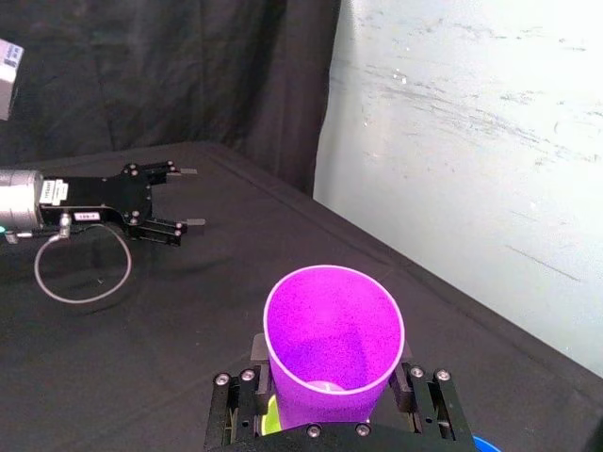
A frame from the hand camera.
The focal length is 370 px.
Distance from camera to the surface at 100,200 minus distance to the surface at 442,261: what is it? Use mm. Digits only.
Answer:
-436
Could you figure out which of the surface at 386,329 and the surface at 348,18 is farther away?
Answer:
surface at 348,18
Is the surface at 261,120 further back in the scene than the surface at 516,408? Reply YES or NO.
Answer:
YES
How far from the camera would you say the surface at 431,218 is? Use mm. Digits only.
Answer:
790
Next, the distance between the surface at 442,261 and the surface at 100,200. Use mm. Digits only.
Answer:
666
